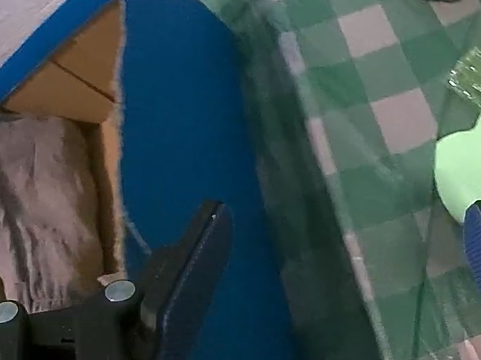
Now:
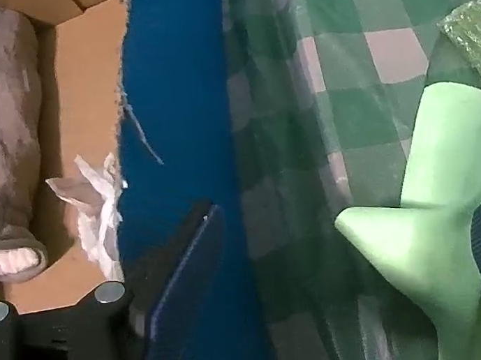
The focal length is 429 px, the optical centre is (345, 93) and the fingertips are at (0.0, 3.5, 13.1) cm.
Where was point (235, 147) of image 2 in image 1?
[270, 226]
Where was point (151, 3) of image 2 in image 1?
[147, 118]
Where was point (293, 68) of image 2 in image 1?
[306, 150]
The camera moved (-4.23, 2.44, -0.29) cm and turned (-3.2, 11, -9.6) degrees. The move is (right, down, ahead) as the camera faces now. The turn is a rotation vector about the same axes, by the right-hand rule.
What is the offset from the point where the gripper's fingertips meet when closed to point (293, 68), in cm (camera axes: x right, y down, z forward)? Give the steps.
Same point in image 1: (306, 150)
Lens distortion: small
With the camera's turn undone = (306, 150) rotated by (3.2, -11, 9.6) degrees = (214, 113)
Parallax in x = 214 - 293 = -79 px
Pixels from centre = 214 - 345 = -131 px
Depth = (focal length · move right - pixels from centre · move ahead) / parallax = (429 · (-4.23) - (-131) · (-0.29)) / (-79) = (-1814.67 - 37.99) / (-79) = -1852.66 / (-79) = 23.5 cm
Right of the camera = (x - centre x) · depth / focal length = (293 - 345) · 23.5 / 429 = -2.8 cm
Down from the camera = (y - centre y) · depth / focal length = (68 - 93) · 23.5 / 429 = -1.4 cm
From the fingertips = (right, down, depth) - fingertips = (-2.8, -1.4, 23.5) - (0.0, 3.5, 13.1) = (-2.8, -4.9, 10.4) cm
Would closing now pinch that exact spot? no
